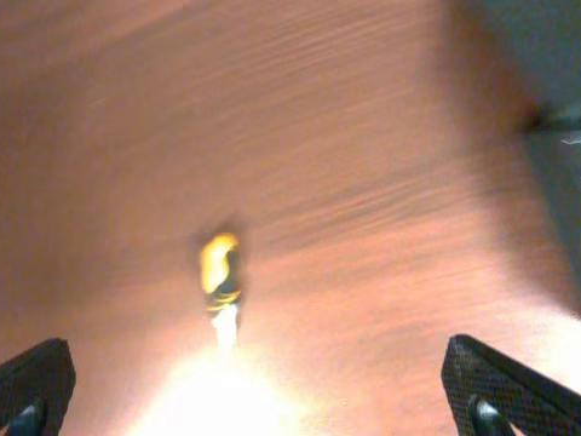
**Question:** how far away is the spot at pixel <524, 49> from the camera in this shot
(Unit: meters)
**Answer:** 0.304 meters

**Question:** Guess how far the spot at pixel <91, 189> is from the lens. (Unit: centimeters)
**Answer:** 44.4 centimeters

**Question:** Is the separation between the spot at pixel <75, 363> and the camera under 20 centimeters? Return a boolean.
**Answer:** false

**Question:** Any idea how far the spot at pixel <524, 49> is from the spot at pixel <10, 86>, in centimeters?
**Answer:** 53.8 centimeters

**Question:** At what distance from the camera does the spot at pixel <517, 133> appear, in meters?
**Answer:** 0.361 meters

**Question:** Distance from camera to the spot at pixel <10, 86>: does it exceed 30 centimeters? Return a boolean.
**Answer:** true

